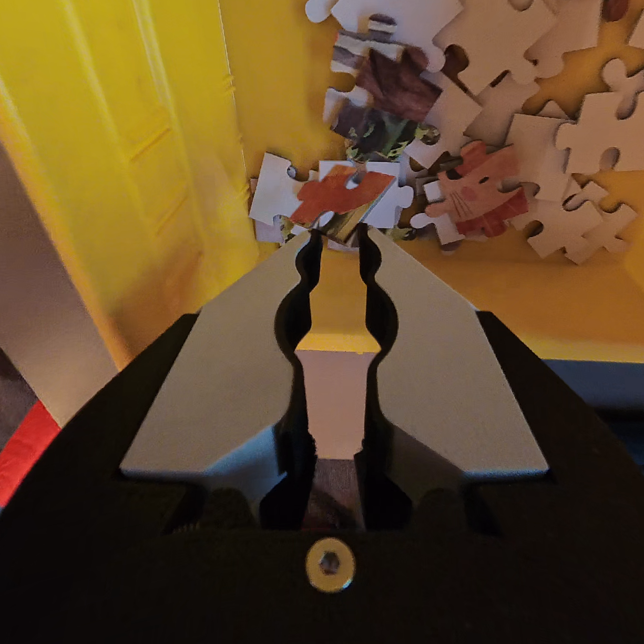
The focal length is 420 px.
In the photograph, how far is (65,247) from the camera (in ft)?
0.327

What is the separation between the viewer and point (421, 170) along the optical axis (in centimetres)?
17.5

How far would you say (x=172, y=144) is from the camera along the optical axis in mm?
129

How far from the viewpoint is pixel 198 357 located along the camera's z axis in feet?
0.286

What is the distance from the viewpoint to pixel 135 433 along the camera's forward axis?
0.245 ft

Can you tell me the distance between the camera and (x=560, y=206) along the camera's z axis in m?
0.178

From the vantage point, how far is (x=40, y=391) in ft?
1.073

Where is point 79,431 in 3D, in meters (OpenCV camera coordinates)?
(-0.040, 0.017, 0.075)

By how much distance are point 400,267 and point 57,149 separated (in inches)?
3.26

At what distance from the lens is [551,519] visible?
60mm

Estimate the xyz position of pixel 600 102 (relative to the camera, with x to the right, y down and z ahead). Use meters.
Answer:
(0.106, -0.084, 0.146)

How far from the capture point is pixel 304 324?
112 mm

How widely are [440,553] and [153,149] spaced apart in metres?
0.120

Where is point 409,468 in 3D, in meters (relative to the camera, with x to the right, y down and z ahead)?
(0.015, 0.023, 0.073)

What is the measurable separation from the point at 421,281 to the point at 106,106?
3.48 inches
